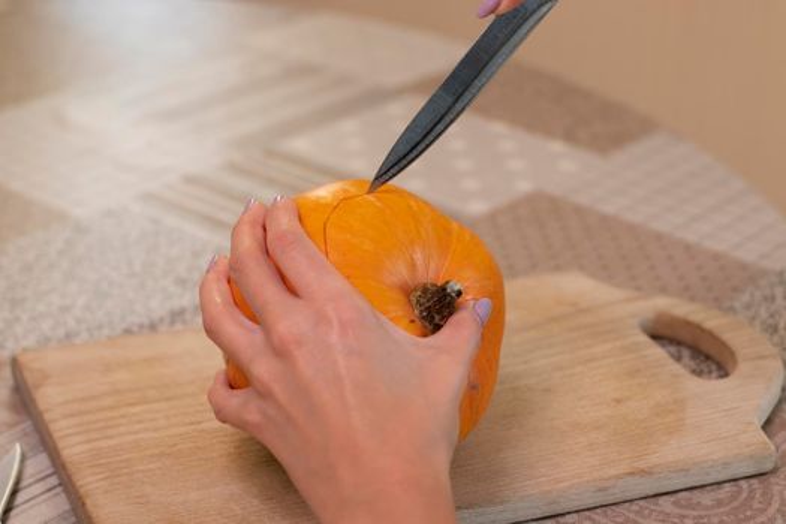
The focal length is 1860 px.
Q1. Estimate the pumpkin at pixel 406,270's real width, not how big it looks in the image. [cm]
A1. 14.8 centimeters

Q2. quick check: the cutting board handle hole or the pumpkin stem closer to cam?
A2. The pumpkin stem

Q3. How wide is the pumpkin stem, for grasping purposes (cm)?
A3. 2.4 centimeters

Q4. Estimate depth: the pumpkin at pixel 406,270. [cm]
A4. 102.2 centimeters

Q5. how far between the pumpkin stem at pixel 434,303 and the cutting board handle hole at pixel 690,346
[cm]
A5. 29.4 centimeters

